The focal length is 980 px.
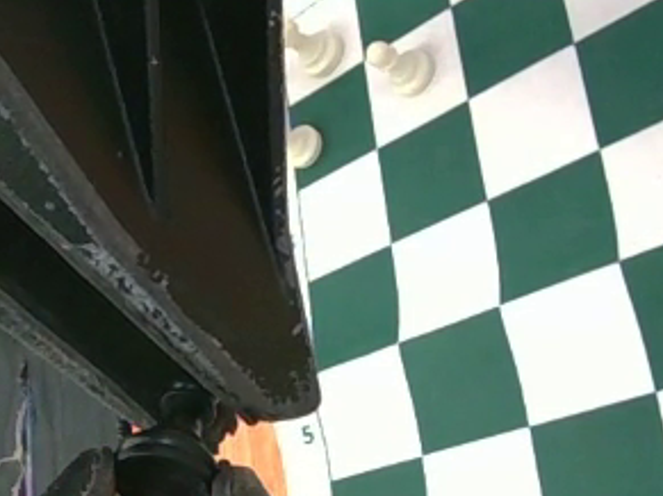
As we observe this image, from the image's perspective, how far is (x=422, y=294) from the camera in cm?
32.3

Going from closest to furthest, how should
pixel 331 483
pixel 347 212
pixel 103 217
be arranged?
pixel 103 217, pixel 331 483, pixel 347 212

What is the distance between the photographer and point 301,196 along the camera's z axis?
37.0 centimetres

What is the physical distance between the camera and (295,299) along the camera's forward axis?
0.503ft

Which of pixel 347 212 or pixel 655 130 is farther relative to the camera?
pixel 347 212

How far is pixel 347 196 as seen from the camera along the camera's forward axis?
35.6 cm

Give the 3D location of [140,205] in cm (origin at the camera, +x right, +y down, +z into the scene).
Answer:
(-2.7, -0.6, 13.7)

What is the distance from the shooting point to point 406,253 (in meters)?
0.332

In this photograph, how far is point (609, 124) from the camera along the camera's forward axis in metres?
0.299

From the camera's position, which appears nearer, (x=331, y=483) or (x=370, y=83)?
(x=331, y=483)

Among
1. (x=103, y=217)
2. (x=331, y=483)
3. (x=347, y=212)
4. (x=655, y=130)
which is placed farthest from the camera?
(x=347, y=212)

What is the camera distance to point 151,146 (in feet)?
0.457

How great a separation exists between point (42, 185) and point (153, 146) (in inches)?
0.74

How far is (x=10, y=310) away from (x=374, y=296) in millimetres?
204

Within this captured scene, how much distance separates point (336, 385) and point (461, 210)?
0.072 m

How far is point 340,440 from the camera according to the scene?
0.328 metres

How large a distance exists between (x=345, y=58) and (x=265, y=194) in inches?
9.04

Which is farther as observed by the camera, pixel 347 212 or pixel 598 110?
pixel 347 212

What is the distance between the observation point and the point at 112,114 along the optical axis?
139 mm

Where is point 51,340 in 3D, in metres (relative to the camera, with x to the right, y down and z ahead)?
(-0.042, 0.014, 0.143)

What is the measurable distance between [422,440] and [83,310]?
0.183 meters

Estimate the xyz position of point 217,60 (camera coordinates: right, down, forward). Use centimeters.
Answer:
(-1.9, -3.0, 15.9)

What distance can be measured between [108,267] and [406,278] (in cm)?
20.4
